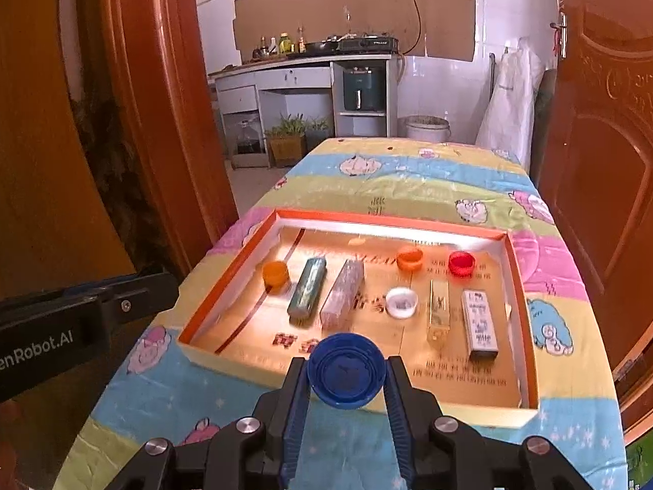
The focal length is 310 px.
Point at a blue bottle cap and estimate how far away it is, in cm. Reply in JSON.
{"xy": [344, 366], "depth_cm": 12.0}
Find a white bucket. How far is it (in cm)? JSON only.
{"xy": [422, 128], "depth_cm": 162.4}
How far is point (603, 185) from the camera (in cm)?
57.6
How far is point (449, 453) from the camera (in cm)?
6.7
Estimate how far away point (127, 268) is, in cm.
28.8
